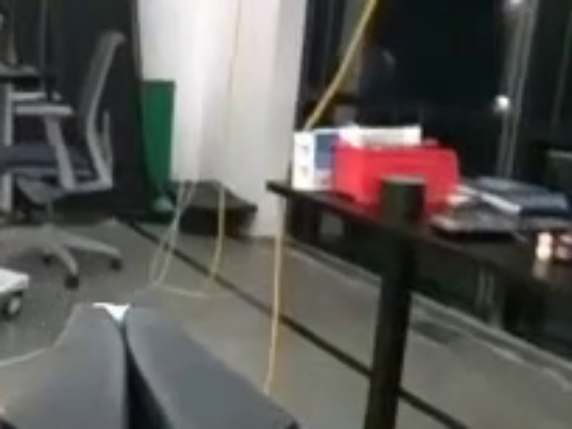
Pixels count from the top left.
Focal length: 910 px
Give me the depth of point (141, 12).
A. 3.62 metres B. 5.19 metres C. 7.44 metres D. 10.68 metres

B

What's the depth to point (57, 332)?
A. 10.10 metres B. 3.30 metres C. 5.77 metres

B

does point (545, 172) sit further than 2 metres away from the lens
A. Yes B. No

A

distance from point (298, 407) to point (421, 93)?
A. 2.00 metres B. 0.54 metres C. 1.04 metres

A

